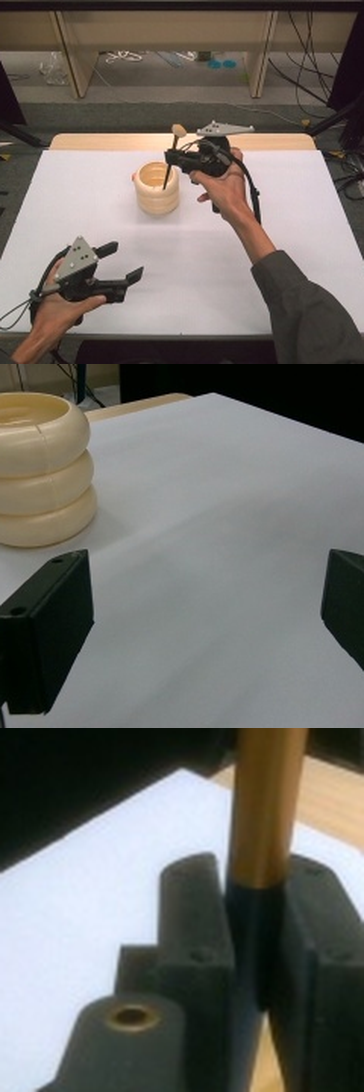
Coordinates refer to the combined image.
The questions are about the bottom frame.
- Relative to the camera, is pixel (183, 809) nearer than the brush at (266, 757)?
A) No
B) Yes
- A
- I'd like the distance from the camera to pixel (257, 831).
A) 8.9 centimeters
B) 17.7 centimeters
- A
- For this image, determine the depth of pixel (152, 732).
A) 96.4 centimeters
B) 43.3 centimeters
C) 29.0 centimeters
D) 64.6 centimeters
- D
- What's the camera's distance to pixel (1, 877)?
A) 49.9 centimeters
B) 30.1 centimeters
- A
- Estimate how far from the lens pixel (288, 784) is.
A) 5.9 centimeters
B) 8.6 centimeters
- B
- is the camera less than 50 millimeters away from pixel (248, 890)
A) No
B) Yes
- A
